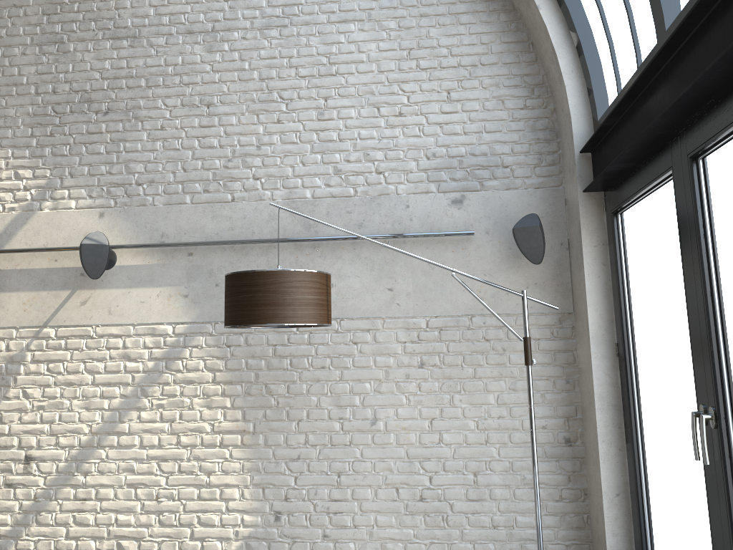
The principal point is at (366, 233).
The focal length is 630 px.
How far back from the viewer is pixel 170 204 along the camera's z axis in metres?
4.26

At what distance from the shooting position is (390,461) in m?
3.84

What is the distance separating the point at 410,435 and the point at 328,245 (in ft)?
4.21

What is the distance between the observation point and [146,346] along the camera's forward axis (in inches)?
162

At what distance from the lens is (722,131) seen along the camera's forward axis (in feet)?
7.00

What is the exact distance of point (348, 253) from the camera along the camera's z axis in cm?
407

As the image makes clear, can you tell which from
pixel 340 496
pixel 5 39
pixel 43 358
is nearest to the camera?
pixel 340 496

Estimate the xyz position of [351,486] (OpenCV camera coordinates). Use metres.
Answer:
(-0.09, 1.53, 3.84)

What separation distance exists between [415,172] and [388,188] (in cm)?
21

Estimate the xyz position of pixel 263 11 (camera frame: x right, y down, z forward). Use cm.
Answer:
(-72, -155, 442)

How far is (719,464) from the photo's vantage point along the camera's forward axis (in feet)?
7.42

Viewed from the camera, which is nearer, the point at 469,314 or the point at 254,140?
the point at 469,314

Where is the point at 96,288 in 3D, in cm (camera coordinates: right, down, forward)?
(-179, 37, 420)

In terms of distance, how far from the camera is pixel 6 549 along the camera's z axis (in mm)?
3980

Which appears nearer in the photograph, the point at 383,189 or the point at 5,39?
the point at 383,189

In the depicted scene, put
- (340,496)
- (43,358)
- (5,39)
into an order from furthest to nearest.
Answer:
(5,39) → (43,358) → (340,496)

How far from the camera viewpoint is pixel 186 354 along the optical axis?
13.3ft

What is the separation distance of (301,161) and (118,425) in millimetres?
2064

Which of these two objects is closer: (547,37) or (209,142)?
(547,37)

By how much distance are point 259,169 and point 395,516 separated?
2.34 meters

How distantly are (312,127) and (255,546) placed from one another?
2.65 m

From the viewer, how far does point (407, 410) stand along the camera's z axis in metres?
3.87

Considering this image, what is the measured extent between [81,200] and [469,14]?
292 cm
